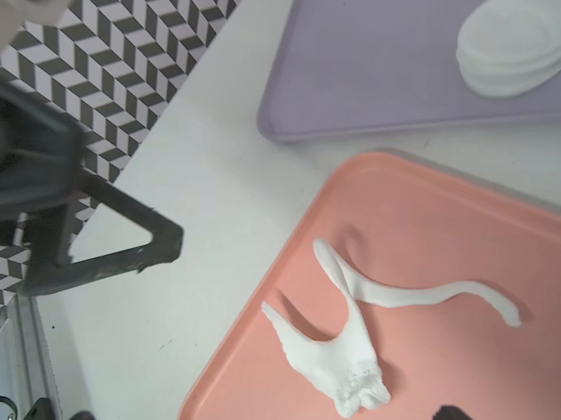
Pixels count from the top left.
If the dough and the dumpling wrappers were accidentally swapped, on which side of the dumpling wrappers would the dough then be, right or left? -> Right
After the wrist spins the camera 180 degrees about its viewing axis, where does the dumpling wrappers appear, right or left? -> Left
